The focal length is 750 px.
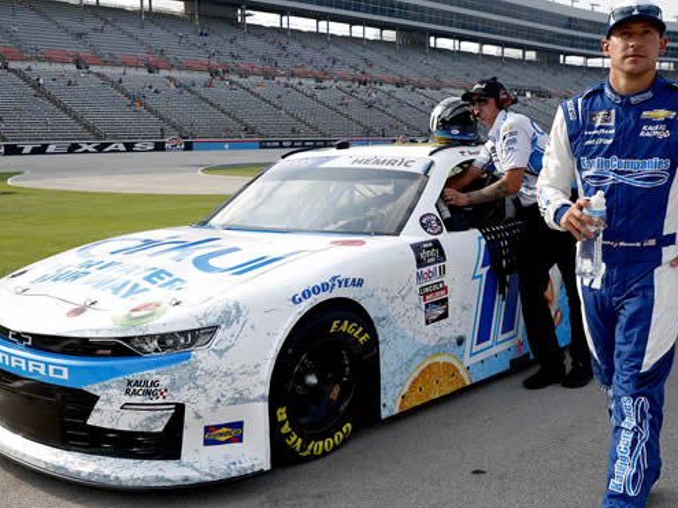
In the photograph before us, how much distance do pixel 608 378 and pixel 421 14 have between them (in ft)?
227

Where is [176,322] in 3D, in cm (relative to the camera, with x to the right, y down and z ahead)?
(-62, 26, 294)

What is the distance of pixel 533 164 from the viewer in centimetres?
452

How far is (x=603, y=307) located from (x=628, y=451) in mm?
517

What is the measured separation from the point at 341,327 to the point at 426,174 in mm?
1338

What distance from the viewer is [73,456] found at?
3.02m

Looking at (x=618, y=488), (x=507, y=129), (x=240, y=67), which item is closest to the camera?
(x=618, y=488)

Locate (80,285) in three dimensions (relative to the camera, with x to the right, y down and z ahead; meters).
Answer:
(-1.12, 0.14, 3.36)

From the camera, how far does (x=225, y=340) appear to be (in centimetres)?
297

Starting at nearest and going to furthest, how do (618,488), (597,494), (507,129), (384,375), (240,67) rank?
(618,488) < (597,494) < (384,375) < (507,129) < (240,67)

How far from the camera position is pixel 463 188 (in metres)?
4.61

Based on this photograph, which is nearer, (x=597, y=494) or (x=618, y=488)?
(x=618, y=488)

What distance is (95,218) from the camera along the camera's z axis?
12.7 meters

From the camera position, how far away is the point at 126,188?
19.1 m

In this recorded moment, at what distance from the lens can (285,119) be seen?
4533 cm

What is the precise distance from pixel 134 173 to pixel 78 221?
1310 centimetres

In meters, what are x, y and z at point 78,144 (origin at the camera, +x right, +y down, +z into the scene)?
(-11.13, -4.70, 33.03)

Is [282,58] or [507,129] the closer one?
[507,129]

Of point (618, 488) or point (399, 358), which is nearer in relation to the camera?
point (618, 488)

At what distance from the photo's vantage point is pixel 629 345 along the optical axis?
2.64 m

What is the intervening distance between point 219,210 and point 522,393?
2.14m

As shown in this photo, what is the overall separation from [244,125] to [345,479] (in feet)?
134

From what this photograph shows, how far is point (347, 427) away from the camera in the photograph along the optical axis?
3532mm
